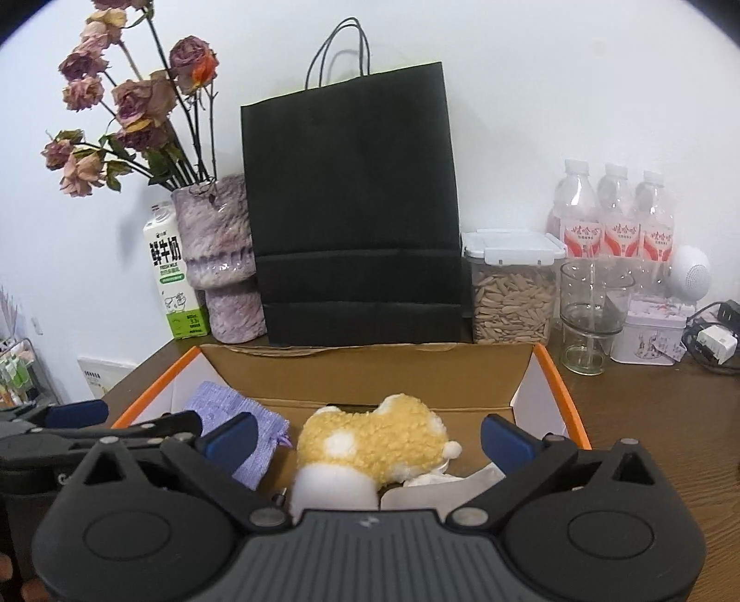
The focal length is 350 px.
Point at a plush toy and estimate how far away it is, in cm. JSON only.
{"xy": [350, 456], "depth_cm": 20.6}
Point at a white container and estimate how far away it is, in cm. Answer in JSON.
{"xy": [512, 264], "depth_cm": 34.2}
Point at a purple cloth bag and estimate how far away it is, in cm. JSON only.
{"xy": [217, 404], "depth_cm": 26.6}
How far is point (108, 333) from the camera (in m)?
0.78
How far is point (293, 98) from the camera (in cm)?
32.4
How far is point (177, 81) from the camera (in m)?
0.26
